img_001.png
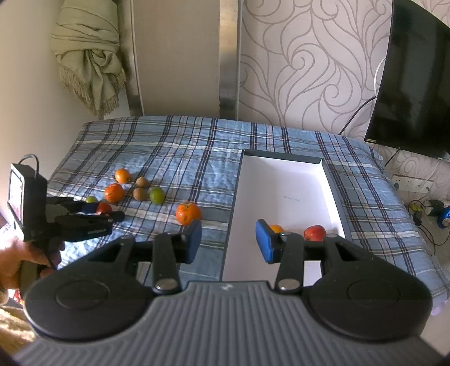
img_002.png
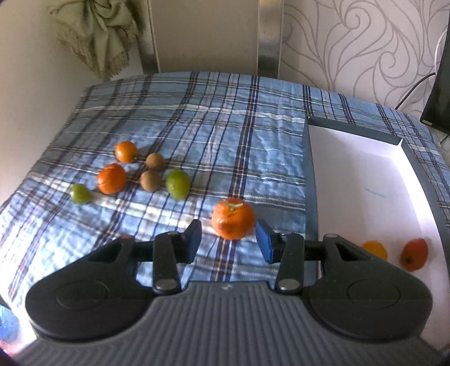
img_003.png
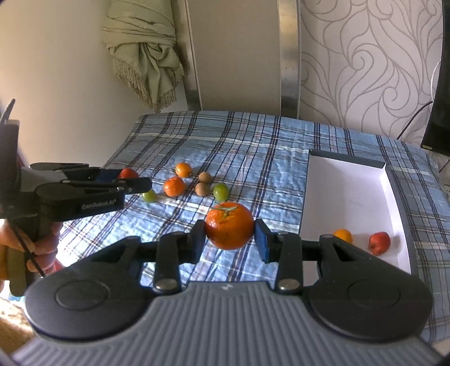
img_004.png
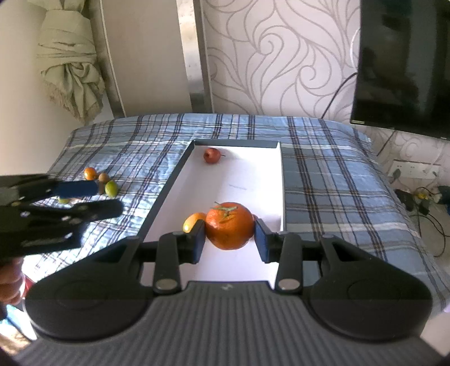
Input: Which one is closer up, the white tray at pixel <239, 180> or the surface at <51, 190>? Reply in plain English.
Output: Should be the surface at <51, 190>.
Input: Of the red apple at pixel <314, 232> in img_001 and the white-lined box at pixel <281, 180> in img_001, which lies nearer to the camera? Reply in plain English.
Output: The red apple is closer to the camera.
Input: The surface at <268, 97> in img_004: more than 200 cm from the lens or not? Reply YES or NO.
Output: NO
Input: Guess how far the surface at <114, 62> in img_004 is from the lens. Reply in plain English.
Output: Maybe 58.6 cm.
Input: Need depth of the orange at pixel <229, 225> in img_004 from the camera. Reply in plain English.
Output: Depth: 13.3 cm.
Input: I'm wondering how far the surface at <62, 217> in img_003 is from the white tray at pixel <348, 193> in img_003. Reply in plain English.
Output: Close to 41.2 cm.
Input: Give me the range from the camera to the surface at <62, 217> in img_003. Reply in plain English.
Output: 12.6 cm from the camera.
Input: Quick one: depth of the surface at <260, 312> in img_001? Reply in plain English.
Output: The camera is 4.5 cm from the surface at <260, 312> in img_001.
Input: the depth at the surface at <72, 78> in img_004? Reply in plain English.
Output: Maybe 52.0 cm.
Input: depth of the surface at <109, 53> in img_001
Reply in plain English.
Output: It's 49.6 cm away.
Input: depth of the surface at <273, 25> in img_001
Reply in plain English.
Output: I'd say 51.1 cm.
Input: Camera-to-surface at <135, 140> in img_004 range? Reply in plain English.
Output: It's roughly 52.8 cm from the lens.
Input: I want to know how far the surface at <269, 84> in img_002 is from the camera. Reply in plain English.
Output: Roughly 39.3 cm.
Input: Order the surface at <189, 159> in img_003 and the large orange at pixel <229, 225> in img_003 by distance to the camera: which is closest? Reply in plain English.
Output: That would be the large orange at pixel <229, 225> in img_003.
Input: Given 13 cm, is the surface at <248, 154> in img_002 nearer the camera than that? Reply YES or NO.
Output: NO
